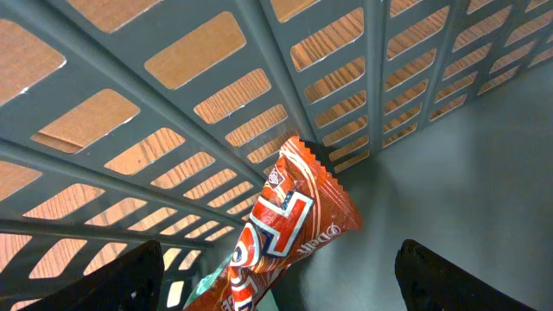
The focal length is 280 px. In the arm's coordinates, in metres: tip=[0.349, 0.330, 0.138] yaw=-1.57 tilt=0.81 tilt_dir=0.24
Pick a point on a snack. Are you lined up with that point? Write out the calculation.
Snack: at (304, 212)
Where the gripper would land if lowered straight down: (296, 254)
Error right in the image ≈ 0.006 m
Error up in the image ≈ 0.018 m
Image right, in the arm's axes = (cos(yaw), sin(yaw)) = (cos(-1.57), sin(-1.57)) = (0.001, -1.000)
Image up, in the arm's axes = (-sin(yaw), cos(yaw)) = (1.000, 0.001)
Move = error right * image right + error up * image up = 0.006 * (0.001, -1.000) + 0.018 * (1.000, 0.001) = (0.018, -0.006) m
Goal = tip + move = (0.349, 0.330) + (0.018, -0.006) = (0.367, 0.324) m
Distance to move = sqrt(0.018^2 + (-0.006)^2) = 0.019 m
Lined up (within 0.02 m)? 0.019 < 0.02, so yes
